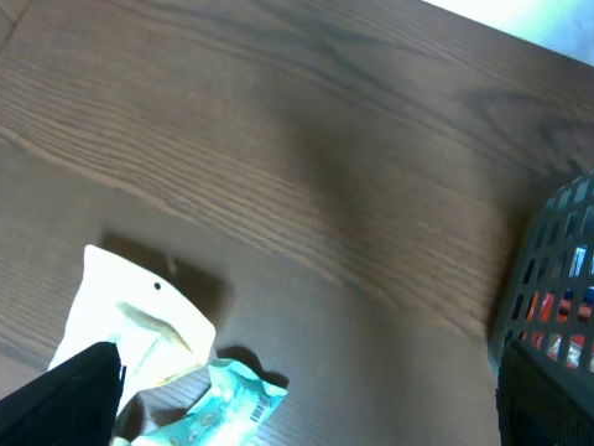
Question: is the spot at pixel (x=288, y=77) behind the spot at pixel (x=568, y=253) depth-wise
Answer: yes

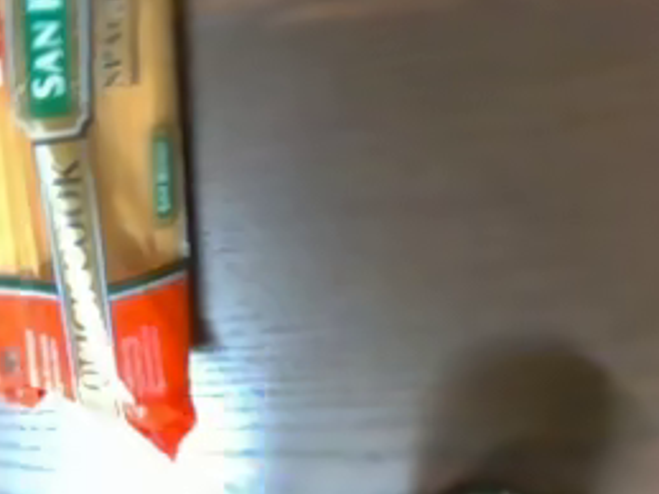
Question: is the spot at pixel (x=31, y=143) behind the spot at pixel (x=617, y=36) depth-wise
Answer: no

